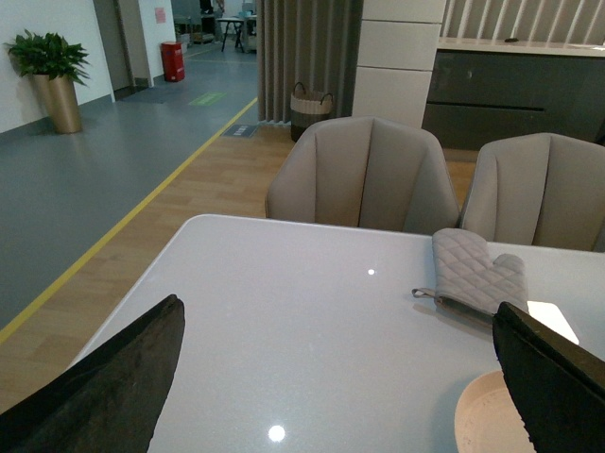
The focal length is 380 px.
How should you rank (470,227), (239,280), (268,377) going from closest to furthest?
(268,377), (239,280), (470,227)

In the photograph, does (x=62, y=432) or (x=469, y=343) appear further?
(x=469, y=343)

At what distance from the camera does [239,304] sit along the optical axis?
1.990ft

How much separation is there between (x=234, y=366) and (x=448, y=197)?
0.590 meters

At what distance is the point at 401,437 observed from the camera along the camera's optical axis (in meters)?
0.417

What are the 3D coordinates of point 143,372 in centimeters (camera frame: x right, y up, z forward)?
(-3.3, -2.9, 7.8)

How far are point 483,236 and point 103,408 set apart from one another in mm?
888

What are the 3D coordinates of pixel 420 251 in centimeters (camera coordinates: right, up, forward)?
(23.7, -4.0, 75.7)

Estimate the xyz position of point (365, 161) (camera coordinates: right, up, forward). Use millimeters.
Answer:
(150, 166, 893)

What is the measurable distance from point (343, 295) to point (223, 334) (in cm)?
20.5

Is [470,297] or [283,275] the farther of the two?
[283,275]

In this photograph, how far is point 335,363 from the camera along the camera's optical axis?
50.5 cm

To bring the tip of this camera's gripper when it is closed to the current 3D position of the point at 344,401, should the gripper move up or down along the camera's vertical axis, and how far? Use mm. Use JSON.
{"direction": "down", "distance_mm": 185}

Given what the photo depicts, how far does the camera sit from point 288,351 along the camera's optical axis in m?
0.521

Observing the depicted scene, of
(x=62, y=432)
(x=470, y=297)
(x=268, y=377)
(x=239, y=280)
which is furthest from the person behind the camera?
(x=239, y=280)

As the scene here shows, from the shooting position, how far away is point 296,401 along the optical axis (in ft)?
1.489

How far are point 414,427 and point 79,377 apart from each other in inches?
17.49

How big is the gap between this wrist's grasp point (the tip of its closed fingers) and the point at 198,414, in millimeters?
406

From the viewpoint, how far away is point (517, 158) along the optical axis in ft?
2.721

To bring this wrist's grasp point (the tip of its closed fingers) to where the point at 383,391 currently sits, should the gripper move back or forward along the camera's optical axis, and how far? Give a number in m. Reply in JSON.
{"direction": "forward", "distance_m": 0.367}

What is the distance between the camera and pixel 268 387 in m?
0.471

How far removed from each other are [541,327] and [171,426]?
441mm

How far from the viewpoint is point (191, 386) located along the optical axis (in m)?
0.469

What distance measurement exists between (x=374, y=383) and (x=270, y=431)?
144mm

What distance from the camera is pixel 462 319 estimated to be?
1.916 feet

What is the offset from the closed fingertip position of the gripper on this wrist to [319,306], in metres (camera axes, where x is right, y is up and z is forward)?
(0.018, -0.098, 0.503)
